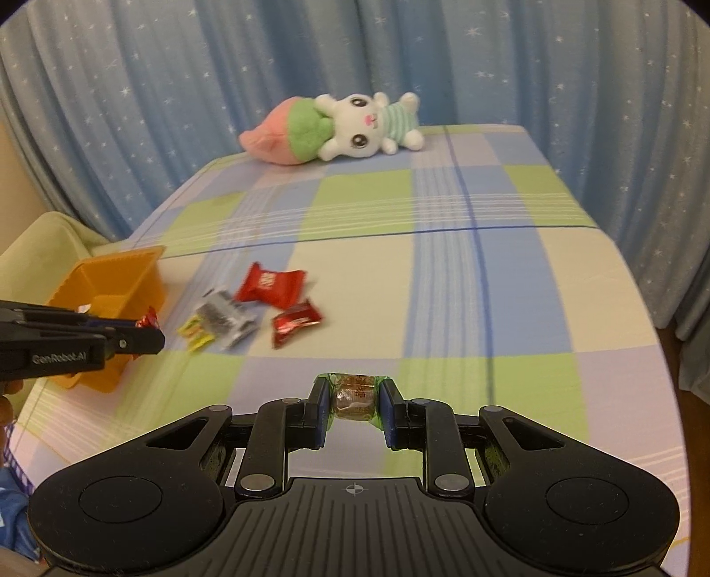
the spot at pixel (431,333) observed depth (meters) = 0.28
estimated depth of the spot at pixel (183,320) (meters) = 0.36
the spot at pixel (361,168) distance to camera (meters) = 0.53
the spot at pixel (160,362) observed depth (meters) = 0.32
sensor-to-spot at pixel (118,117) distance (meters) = 0.75
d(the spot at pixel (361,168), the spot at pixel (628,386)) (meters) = 0.49
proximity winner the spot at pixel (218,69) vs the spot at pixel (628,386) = spot at pixel (628,386)
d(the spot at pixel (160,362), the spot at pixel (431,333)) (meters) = 0.29
